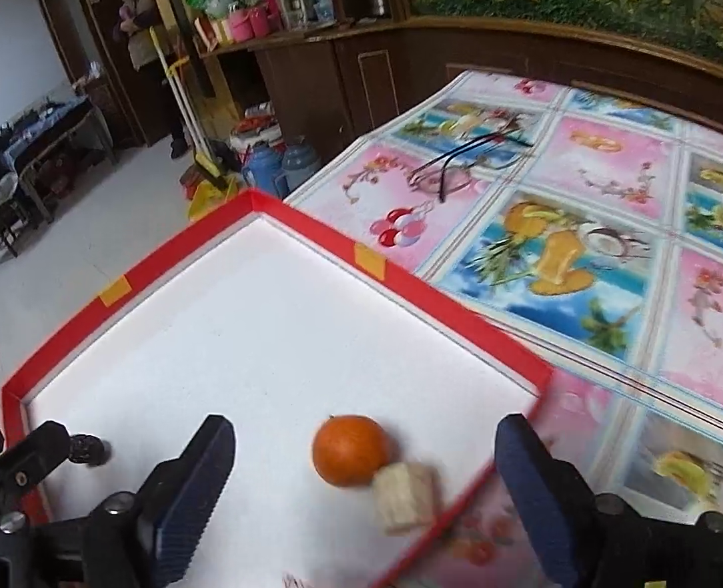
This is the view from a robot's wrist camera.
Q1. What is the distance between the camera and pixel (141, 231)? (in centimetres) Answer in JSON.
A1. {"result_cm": 202}

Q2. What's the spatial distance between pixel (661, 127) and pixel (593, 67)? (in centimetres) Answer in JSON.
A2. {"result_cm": 75}

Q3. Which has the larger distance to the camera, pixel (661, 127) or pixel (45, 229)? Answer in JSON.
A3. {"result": "pixel (45, 229)"}

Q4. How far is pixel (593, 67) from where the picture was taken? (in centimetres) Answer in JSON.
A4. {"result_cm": 85}

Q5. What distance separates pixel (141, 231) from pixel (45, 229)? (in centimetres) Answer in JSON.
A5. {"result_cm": 148}

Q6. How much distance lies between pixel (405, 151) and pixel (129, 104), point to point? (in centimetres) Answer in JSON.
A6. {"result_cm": 352}

